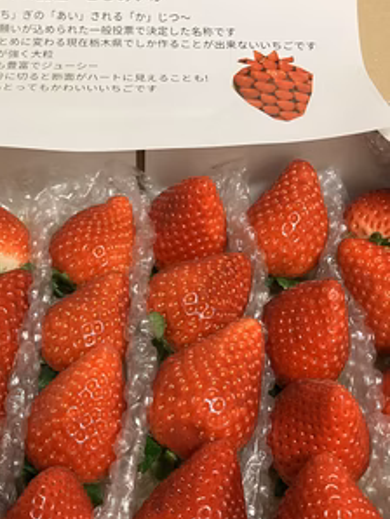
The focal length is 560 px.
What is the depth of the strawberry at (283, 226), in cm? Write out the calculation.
Edge pixels: (294, 161), (294, 278)
Real span ≈ 5.6 cm
Span in the image = 278 - 161 = 117 px
Depth = focal length * real span / span in the image = 560 * 5.6 / 117 = 26.8 cm
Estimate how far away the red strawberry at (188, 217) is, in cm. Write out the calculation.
Edge pixels: (189, 177), (189, 261)
Real span ≈ 4.1 cm
Span in the image = 261 - 177 = 84 px
Depth = focal length * real span / span in the image = 560 * 4.1 / 84 = 27.3 cm
